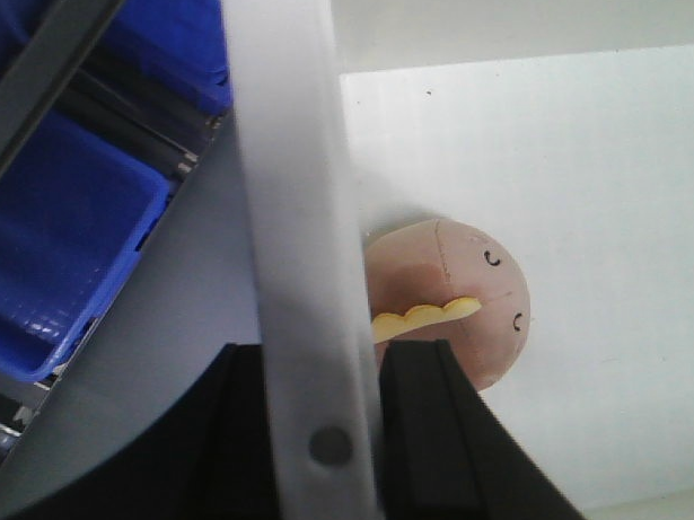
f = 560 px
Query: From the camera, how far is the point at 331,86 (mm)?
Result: It's about 76 millimetres away.
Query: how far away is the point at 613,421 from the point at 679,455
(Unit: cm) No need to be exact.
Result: roughly 7 centimetres
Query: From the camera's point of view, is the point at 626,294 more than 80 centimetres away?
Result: No.
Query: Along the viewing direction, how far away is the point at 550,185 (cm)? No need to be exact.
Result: Close to 31 centimetres.
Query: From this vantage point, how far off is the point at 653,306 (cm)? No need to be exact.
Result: Roughly 34 centimetres from the viewpoint.
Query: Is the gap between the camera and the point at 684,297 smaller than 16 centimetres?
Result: No.
